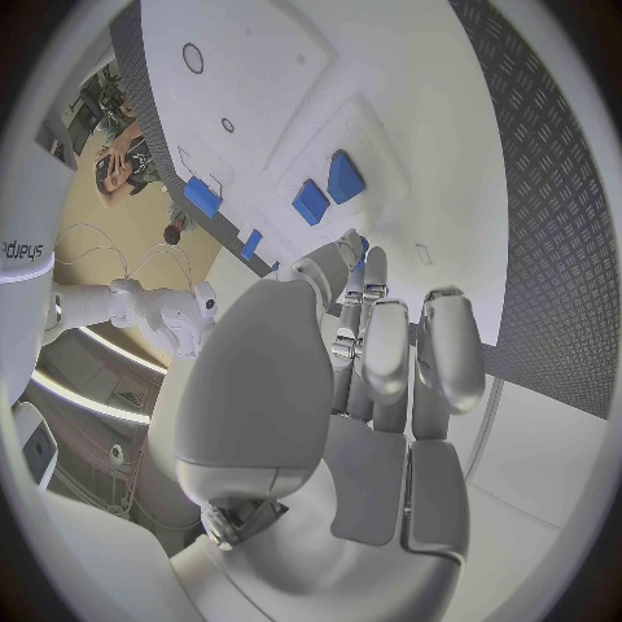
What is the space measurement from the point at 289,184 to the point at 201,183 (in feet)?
0.59

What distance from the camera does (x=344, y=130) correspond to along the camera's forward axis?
0.242ft

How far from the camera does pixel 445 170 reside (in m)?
0.06

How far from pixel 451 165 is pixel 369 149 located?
0.139ft

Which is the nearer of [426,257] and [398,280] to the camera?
[426,257]

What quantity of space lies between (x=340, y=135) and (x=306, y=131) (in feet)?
0.07

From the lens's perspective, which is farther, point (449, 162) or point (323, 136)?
point (323, 136)

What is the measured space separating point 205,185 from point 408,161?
272 millimetres

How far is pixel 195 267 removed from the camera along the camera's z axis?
1.94 metres

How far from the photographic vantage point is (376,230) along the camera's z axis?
128 millimetres

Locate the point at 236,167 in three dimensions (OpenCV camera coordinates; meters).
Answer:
(-0.081, -0.121, 0.150)

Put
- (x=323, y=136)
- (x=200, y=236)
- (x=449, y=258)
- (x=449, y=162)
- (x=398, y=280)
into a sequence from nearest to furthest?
(x=449, y=162), (x=323, y=136), (x=449, y=258), (x=398, y=280), (x=200, y=236)

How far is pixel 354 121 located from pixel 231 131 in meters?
0.10

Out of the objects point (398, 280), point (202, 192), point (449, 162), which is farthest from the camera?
point (202, 192)

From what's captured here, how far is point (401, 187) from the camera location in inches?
3.26

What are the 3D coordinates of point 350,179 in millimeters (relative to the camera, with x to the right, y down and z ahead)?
(20, -60, 88)

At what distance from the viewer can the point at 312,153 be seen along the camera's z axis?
0.10 metres

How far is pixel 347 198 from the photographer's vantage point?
9.1 centimetres

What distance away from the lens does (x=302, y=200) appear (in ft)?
0.37

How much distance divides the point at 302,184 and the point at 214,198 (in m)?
0.19

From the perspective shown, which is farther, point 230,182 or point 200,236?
point 200,236

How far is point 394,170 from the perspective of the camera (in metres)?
0.08

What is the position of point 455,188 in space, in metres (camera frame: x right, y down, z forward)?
(0.074, -0.052, 0.066)
